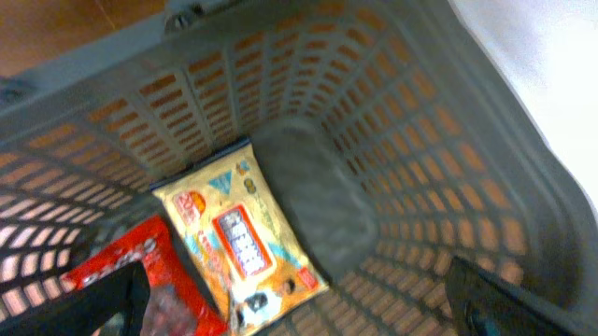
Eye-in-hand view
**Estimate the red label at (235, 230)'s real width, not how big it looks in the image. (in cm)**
3.9 cm

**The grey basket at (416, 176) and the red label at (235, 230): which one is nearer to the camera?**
the grey basket

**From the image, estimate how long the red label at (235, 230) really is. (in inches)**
3.3 in

